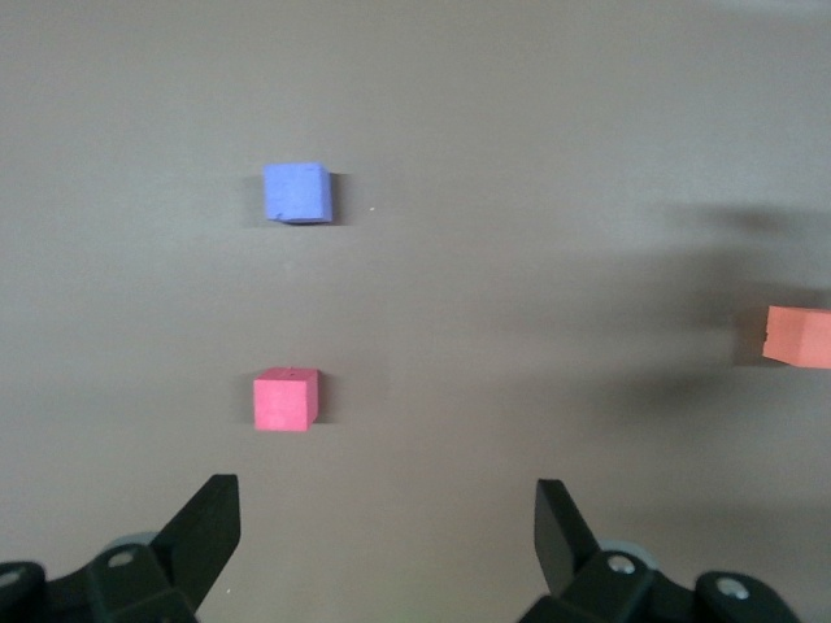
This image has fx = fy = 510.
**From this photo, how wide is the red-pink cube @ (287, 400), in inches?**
3.1 inches

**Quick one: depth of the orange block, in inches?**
22.1 inches

